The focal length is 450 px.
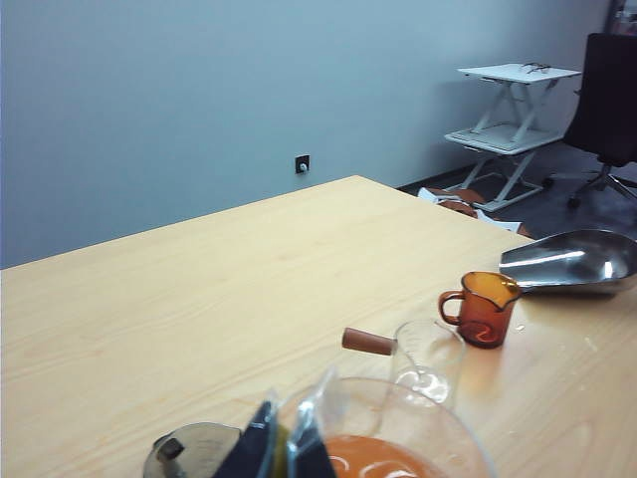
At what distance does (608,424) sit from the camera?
0.38 metres

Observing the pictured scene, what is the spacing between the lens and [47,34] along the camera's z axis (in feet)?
4.51

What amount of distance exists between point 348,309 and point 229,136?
5.146ft

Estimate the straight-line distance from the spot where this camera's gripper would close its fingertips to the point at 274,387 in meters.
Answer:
0.33

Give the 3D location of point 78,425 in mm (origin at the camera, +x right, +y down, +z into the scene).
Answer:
(-199, 149, 363)

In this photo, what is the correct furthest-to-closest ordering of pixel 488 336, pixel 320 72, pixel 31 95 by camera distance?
pixel 320 72, pixel 31 95, pixel 488 336

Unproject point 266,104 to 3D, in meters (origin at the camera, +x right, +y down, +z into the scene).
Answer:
(-0.266, -0.598, 1.985)

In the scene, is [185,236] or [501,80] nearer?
[185,236]

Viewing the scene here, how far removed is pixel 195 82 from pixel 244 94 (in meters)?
0.22

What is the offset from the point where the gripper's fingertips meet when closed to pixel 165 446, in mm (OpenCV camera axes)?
(-95, 96, 199)

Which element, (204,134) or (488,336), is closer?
(488,336)

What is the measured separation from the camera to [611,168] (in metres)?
2.87

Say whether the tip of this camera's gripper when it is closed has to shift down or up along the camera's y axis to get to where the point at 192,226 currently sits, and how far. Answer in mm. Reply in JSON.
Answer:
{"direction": "up", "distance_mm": 59}

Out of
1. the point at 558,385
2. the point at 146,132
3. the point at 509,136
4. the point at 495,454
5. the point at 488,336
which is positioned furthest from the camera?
the point at 509,136

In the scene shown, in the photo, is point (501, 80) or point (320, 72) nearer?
point (320, 72)

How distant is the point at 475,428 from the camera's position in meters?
0.38

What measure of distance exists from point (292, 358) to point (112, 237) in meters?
1.54

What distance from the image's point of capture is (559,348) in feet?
1.55

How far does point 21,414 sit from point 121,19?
148.5 centimetres

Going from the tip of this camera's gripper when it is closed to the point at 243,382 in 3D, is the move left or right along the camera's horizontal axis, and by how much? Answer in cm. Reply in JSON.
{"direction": "left", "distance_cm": 6.7}

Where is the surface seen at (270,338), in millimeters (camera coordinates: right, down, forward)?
(-59, 101, 468)

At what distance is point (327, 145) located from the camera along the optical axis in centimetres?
231.8

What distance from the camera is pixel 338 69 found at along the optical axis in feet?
7.13

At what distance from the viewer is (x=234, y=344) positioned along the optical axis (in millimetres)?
458

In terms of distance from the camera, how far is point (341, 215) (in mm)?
760

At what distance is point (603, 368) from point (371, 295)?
24.7cm

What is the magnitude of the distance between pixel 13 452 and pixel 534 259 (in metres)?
0.59
